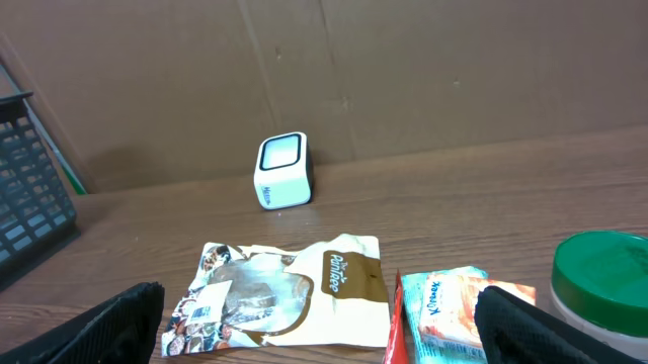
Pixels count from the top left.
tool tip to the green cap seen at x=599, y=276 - 19.4 centimeters
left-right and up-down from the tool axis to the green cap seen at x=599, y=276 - 16.5 centimeters right, then 6.1 centimeters down
